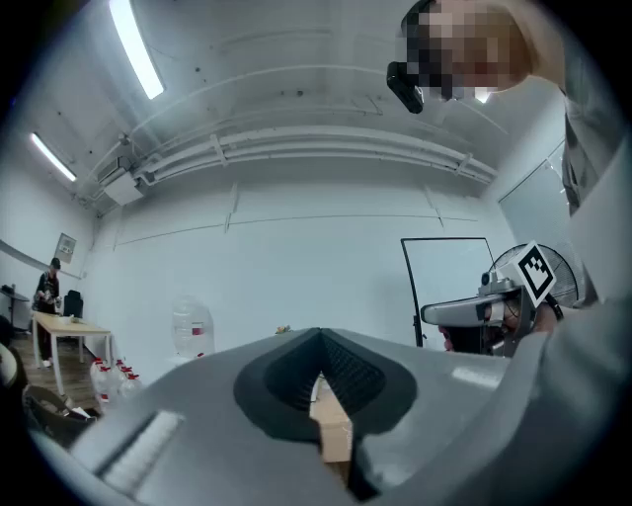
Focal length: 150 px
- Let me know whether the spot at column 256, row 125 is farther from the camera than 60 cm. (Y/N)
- Y
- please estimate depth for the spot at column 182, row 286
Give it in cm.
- 118 cm
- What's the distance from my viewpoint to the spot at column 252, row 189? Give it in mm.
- 1582 mm
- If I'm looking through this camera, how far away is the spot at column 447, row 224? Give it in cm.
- 145 cm
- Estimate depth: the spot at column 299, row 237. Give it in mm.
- 1369 mm
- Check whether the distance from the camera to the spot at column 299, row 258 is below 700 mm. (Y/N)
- N
